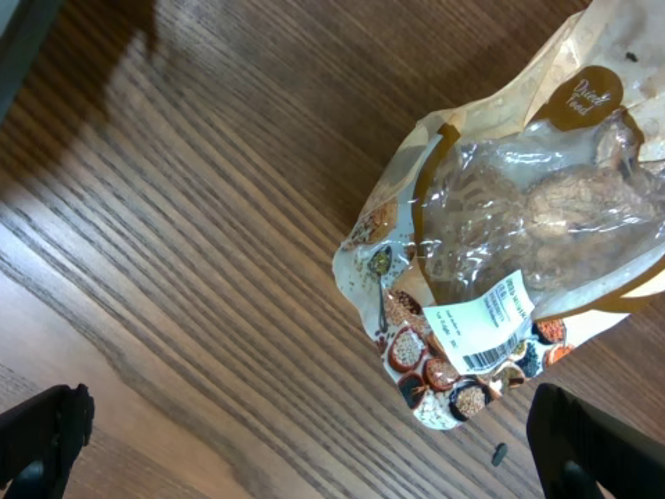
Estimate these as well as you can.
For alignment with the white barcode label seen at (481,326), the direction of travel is right.
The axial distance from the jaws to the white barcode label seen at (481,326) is 0.07m.
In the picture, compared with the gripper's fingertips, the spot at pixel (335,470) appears lower.
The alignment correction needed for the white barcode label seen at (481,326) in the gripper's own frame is 0.07m to the right and 0.03m down.
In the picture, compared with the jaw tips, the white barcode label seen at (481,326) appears higher.
